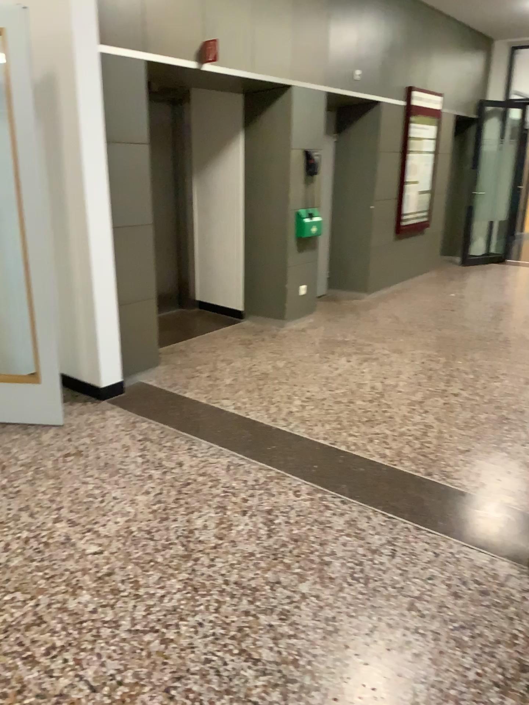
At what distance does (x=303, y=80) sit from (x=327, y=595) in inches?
160

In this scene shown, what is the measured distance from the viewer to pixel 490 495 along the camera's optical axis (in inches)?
109

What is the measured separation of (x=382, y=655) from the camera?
188cm

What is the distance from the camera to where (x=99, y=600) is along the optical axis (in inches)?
81.7

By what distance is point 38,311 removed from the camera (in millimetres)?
3693

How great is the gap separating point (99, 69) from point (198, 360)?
6.92 ft

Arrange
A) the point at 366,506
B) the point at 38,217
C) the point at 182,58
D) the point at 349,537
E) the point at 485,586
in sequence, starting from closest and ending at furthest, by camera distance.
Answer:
the point at 485,586 → the point at 349,537 → the point at 366,506 → the point at 38,217 → the point at 182,58

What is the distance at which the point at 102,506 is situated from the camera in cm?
262

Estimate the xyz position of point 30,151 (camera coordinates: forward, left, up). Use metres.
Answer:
(3.31, 1.32, 1.09)

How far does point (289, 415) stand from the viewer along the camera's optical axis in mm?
3598

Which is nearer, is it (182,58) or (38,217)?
(38,217)

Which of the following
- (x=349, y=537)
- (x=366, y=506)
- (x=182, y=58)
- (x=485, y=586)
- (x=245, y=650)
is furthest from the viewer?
(x=182, y=58)

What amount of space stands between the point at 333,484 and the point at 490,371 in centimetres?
214

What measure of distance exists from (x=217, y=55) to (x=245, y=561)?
11.1 feet

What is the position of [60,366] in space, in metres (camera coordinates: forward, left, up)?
(4.00, 1.38, -0.15)

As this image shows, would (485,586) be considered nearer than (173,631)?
No

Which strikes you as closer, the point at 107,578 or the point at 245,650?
the point at 245,650

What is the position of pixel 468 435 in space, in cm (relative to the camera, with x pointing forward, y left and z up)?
(339, -118, -52)

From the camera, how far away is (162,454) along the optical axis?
3.11 meters

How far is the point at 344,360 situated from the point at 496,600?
260 centimetres

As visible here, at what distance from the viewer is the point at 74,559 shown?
7.50ft

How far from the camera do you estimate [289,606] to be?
81.4 inches

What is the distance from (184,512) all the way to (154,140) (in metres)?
2.43
